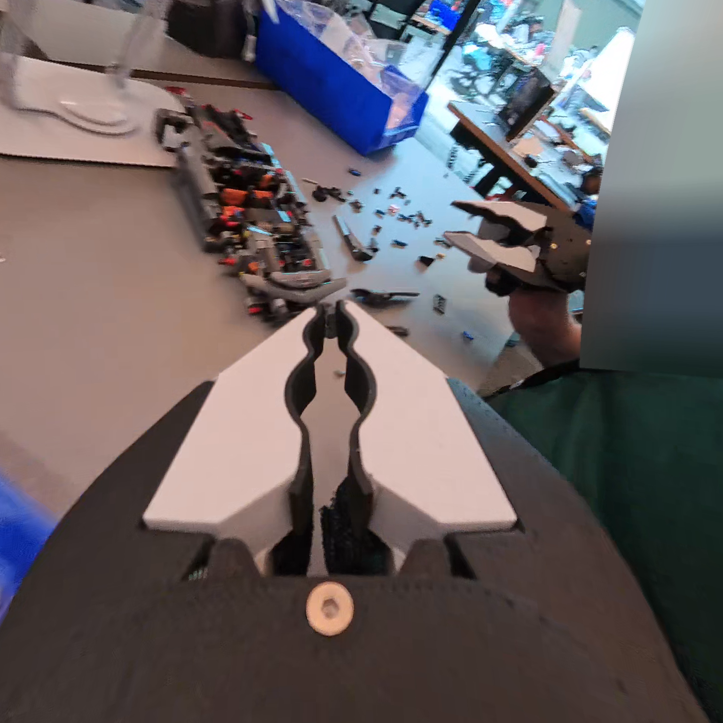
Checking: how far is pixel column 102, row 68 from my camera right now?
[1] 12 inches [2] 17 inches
2
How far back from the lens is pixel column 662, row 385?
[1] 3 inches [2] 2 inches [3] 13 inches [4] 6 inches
3
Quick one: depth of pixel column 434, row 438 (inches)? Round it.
3 inches
